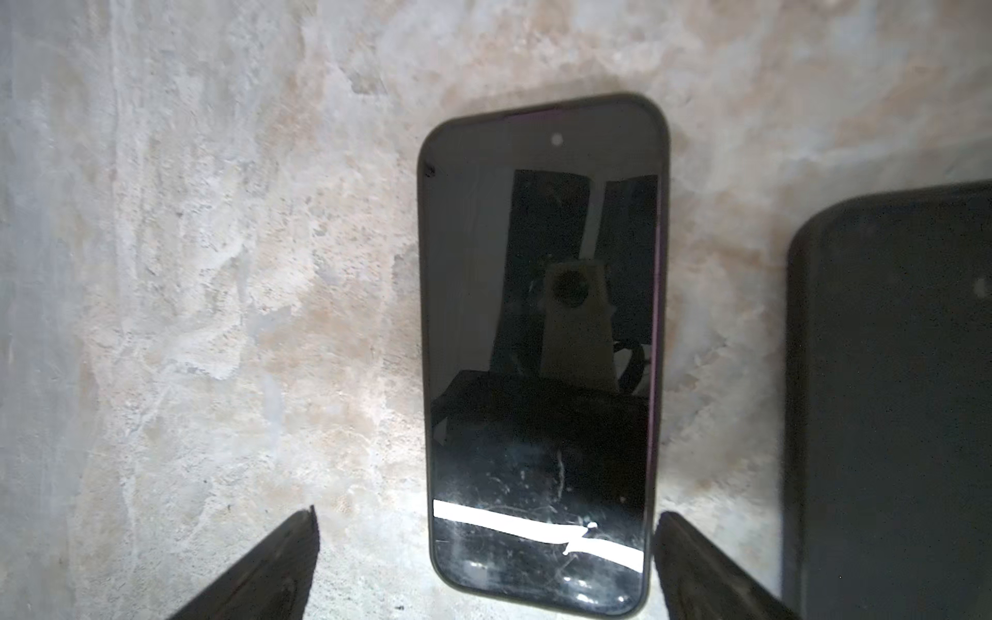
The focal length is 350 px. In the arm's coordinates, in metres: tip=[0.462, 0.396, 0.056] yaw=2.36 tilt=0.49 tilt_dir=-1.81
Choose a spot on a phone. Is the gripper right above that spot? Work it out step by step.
Phone: pixel (542, 186)
Going straight down, the gripper lands at: (494, 487)
Offset right in the image ≈ 0.017 m
Offset up in the image ≈ 0.093 m
Image right, in the arm's axes = (cos(yaw), sin(yaw)) = (cos(2.36), sin(2.36)) = (-0.710, 0.704)
Image up, in the arm's axes = (-sin(yaw), cos(yaw)) = (-0.704, -0.710)
Move = offset right * image right + offset up * image up = 0.017 * (-0.710, 0.704) + 0.093 * (-0.704, -0.710) = (-0.078, -0.054) m
New position = tip + move = (0.462, 0.396) + (-0.078, -0.054) = (0.384, 0.342) m
Length of the move = sqrt((-0.078)^2 + (-0.054)^2) = 0.095 m
Lined up (within 0.02 m)? 0.095 >= 0.02, so no
